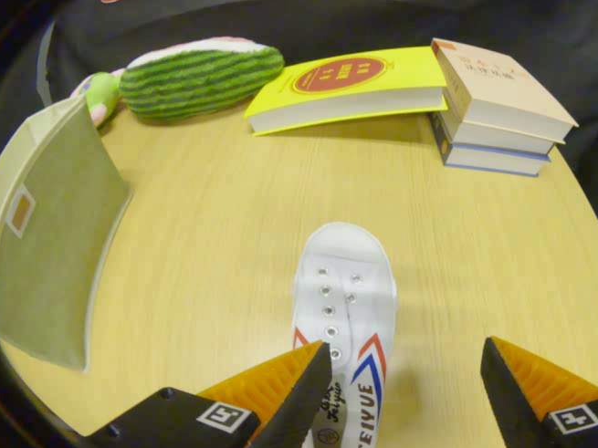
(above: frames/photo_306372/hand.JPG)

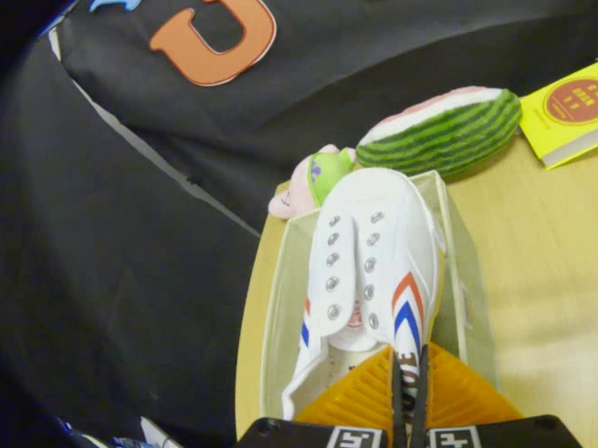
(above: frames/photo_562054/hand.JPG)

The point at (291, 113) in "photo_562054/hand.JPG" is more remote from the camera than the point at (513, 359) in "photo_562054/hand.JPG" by 48 cm.
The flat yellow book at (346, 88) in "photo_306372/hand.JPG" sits 34 cm from the camera.
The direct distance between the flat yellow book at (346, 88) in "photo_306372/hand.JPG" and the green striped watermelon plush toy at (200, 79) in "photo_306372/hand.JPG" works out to 22 cm.
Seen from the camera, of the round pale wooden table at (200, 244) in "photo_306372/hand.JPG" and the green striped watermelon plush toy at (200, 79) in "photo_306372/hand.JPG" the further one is the green striped watermelon plush toy.
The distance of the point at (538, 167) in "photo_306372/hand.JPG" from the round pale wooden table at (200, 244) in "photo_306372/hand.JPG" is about 45 cm.
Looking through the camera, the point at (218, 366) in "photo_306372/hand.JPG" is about 23 cm away.
